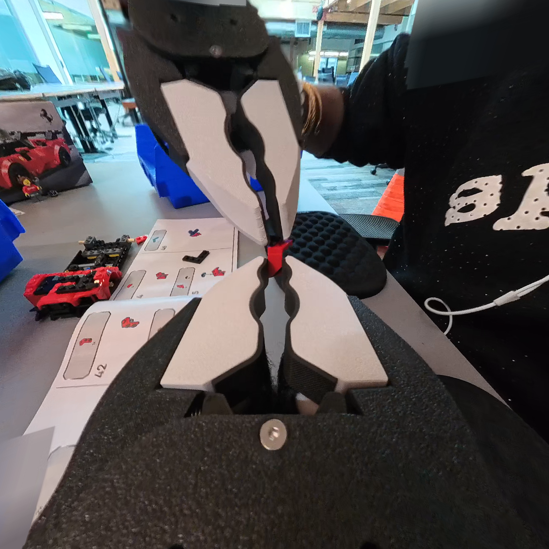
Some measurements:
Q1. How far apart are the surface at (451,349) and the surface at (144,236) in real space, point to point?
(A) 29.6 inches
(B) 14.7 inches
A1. B

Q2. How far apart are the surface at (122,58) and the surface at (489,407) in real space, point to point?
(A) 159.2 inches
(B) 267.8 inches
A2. B

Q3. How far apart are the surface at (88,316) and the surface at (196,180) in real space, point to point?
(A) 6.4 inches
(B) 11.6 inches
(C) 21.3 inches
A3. A

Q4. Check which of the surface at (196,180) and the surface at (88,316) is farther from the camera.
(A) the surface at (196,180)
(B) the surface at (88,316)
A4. B

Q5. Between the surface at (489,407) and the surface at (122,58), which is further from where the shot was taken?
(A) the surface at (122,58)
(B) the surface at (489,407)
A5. A

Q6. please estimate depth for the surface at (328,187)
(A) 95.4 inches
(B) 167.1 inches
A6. A

